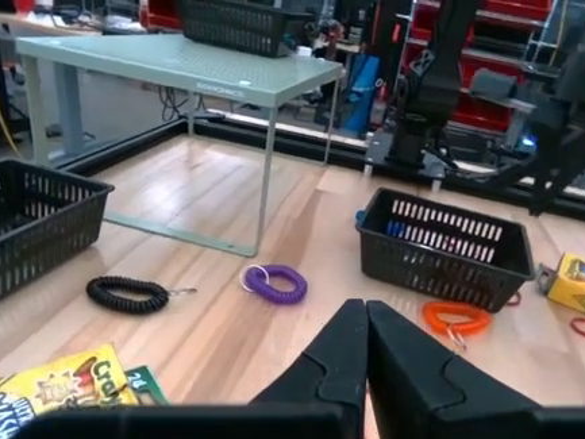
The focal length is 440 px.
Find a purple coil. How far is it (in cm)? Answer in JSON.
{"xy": [256, 278], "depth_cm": 37.7}
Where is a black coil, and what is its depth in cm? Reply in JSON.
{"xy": [102, 285], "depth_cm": 33.3}
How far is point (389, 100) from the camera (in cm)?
67.9
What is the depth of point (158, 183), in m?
0.53
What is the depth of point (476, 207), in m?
0.64
